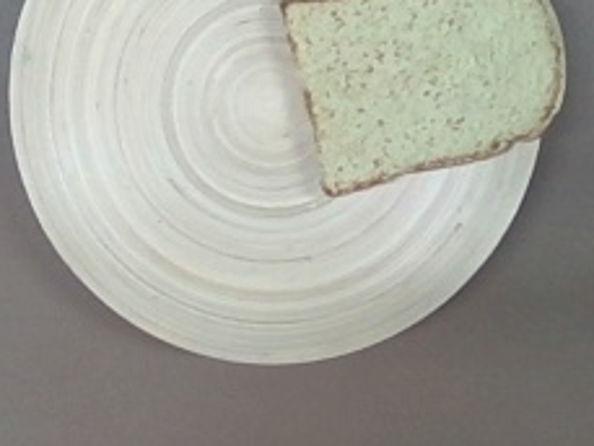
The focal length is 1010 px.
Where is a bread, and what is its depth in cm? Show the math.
Location: (431, 66)
Endpoints: (307, 98), (562, 38)
Apparent span = sqrt((562 - 307)^2 + (98 - 38)^2) = 262 px
Actual span: about 14.1 cm
Distance = focal length * actual span / apparent span = 1010 * 14.1 / 262 = 54.4 cm
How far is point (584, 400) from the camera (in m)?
0.620
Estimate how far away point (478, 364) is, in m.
0.620
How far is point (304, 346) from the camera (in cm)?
60.4
